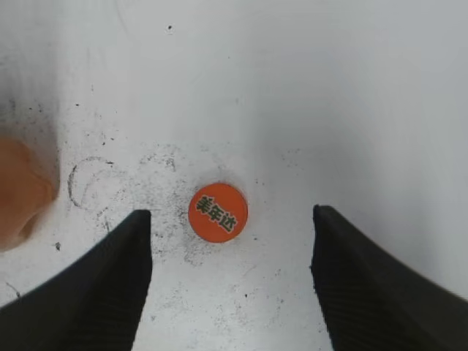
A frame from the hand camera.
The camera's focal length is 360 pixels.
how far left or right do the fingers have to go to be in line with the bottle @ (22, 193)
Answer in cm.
Something like 10 cm to the left.
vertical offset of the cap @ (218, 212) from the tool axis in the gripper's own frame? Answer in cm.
It's 2 cm down.
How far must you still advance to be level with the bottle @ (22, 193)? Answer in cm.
Roughly 5 cm.
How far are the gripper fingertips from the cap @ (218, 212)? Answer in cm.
5 cm in a straight line.
